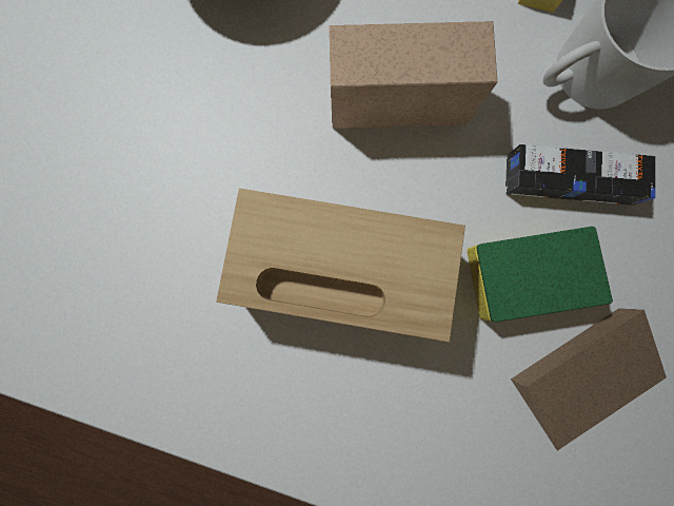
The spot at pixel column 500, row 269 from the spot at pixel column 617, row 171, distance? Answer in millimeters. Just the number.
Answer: 137
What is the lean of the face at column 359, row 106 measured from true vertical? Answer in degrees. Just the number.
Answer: 0
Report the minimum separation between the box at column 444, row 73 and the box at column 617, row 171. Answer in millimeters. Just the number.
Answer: 48
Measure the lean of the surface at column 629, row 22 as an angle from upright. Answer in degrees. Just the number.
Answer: 5
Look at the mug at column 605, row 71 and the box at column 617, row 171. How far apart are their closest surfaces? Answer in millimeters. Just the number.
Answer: 51
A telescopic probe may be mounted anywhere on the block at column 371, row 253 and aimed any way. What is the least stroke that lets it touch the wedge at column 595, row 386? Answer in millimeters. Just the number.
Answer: 84
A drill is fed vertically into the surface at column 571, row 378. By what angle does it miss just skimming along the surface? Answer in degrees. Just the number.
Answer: 67
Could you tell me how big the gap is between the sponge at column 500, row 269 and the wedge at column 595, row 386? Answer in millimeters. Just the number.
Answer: 19
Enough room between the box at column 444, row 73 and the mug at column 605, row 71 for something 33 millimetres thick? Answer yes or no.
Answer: yes
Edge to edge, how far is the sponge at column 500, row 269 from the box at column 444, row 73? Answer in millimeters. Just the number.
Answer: 117
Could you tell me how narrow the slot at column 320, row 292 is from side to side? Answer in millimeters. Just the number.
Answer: 24
